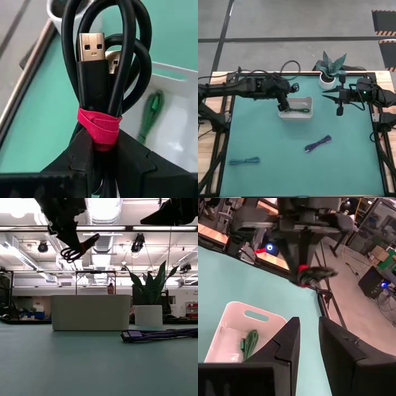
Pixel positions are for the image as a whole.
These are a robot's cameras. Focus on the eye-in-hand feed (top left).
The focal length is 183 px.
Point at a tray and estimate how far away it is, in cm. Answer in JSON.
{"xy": [197, 91], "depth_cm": 28.2}
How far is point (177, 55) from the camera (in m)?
0.348
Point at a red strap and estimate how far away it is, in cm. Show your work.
Pixel: (99, 131)
Edges: (94, 142), (100, 112)
Span in the image = √((100 - 94)² + (142 - 112)²) = 31 px
Physical span ≈ 1.4 cm
Distance from the camera = focal length × physical span / span in the image = 183 × 1.4 / 31 = 8.3 cm
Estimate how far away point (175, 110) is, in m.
0.309
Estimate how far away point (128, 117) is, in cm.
33.6
